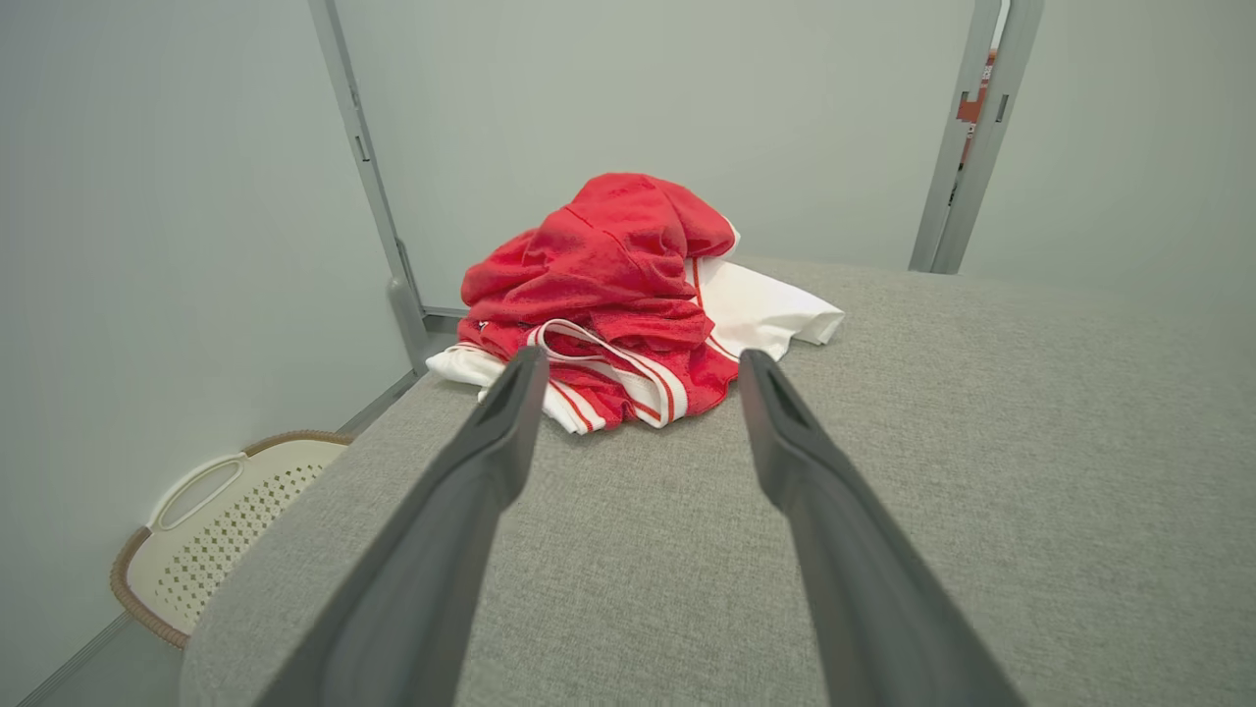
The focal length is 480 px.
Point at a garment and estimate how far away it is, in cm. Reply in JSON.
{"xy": [612, 288], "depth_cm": 28.0}
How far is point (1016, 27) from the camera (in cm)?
57.2
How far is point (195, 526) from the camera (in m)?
0.526
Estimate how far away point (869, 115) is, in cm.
66.6
